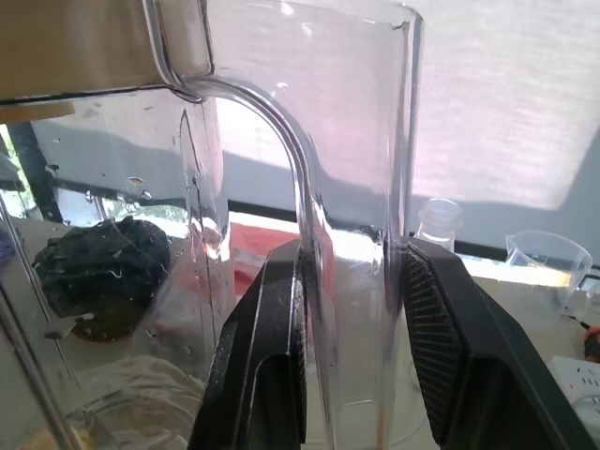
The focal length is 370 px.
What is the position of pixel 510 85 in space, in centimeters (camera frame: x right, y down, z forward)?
(34.9, -22.6, 59.8)

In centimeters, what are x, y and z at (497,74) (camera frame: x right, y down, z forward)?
(32.2, -24.1, 58.8)

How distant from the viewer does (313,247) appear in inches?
3.36

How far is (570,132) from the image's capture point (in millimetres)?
623

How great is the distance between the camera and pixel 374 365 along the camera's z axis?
0.311 feet

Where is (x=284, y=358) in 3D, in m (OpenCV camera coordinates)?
(-0.002, 0.022, 0.060)

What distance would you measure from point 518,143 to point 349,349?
0.696 metres

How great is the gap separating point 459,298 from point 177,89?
68 mm

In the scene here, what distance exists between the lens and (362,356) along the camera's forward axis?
0.093 metres

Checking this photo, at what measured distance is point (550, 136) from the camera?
0.632 meters

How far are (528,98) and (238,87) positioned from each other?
0.687 m

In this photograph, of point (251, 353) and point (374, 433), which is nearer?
point (251, 353)

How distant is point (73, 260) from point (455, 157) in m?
0.676

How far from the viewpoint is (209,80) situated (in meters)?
0.076

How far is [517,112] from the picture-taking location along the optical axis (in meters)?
0.623

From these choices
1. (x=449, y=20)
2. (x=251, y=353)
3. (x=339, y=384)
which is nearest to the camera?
(x=251, y=353)

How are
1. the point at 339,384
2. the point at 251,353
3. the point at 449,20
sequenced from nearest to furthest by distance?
the point at 251,353 → the point at 339,384 → the point at 449,20

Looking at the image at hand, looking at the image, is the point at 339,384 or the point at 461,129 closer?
the point at 339,384

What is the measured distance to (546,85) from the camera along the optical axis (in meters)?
0.590

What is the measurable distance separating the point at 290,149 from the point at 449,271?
42 millimetres

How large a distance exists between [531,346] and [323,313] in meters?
0.043

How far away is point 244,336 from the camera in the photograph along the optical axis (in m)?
0.063

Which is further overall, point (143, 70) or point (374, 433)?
point (374, 433)
